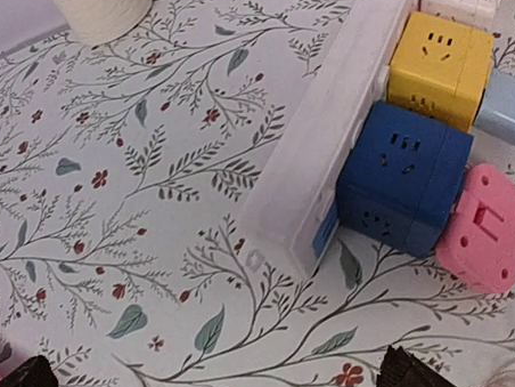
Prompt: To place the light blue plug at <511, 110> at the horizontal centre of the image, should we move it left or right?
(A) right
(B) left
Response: B

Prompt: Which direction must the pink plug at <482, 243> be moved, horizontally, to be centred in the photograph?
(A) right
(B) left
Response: B

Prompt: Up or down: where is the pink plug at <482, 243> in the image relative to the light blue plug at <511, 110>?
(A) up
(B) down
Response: B

